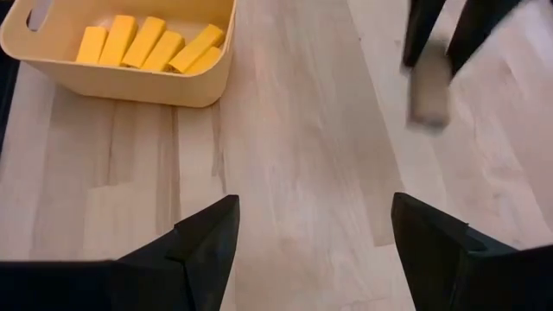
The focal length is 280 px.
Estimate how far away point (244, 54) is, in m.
0.350
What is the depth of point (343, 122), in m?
0.323
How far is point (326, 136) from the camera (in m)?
0.316
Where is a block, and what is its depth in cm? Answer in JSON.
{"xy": [122, 34], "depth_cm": 33.3}
